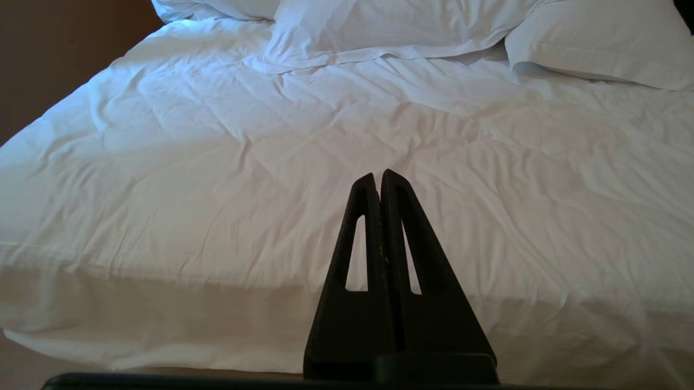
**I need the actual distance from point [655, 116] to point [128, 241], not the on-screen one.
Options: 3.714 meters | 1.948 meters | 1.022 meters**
1.022 meters

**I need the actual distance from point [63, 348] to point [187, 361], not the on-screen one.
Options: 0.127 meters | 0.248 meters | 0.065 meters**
0.248 meters

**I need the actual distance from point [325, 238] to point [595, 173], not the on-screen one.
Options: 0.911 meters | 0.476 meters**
0.476 meters

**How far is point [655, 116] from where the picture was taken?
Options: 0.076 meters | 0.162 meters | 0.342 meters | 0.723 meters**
0.723 meters

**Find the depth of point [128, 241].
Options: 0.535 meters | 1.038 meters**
0.535 meters

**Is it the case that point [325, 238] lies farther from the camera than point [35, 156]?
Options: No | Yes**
No

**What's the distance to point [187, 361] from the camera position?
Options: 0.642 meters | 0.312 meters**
0.642 meters

